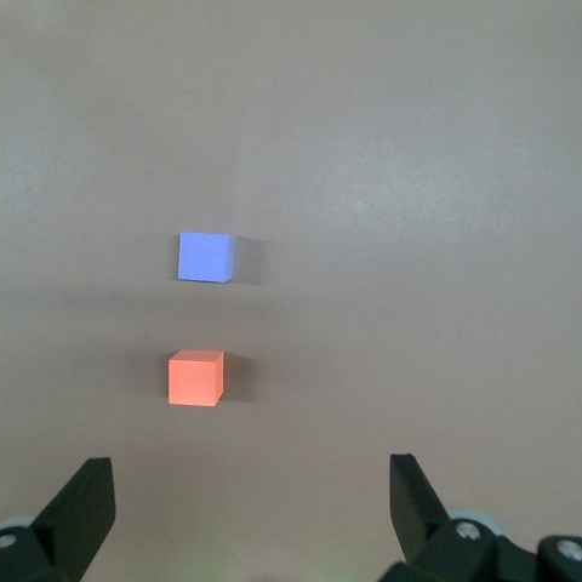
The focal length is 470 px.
What's the left-right separation from the fingertips to the blue block in cm? Tell me briefly. From here, 8.3 cm left.
How far does the hand need to go straight ahead to be even with the blue block in cm? Tell me briefly. Looks like 43.8 cm.
